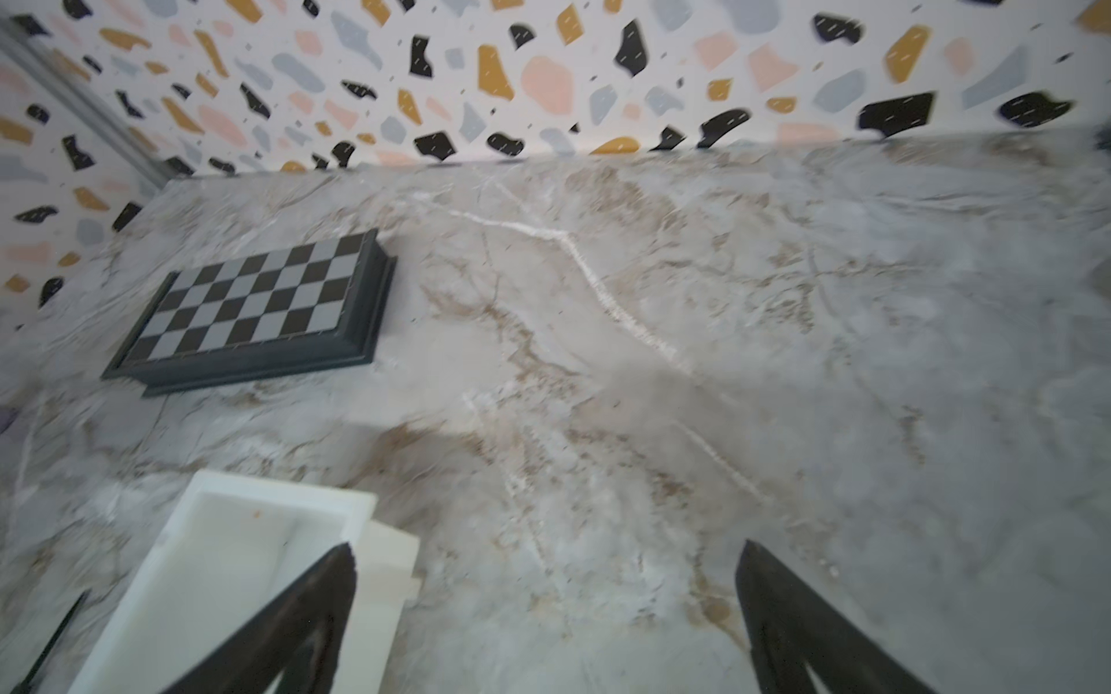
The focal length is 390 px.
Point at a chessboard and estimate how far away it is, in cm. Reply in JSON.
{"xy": [272, 314], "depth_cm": 34.6}
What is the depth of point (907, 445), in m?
0.223
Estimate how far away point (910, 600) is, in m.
0.189
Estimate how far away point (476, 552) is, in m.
0.242
